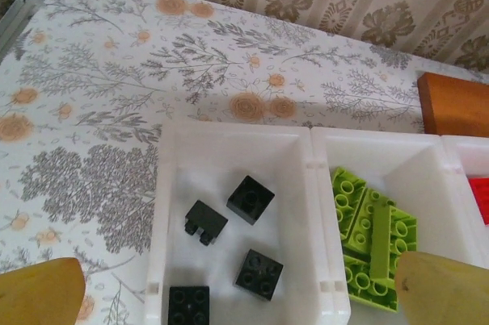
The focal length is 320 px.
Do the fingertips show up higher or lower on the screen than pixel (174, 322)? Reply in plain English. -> In the image, the fingertips appear higher than pixel (174, 322).
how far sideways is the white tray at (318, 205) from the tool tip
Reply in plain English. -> In the left-right direction, the white tray at (318, 205) is displaced from the claw by 2.4 inches right.
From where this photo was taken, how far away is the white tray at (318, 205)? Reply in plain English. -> The depth of the white tray at (318, 205) is 9.2 inches.
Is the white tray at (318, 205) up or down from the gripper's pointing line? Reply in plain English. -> For pointing at the white tray at (318, 205), the required vertical shift in the gripper's own frame is down.
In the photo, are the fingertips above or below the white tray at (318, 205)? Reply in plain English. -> In the photo, the fingertips are below the white tray at (318, 205).
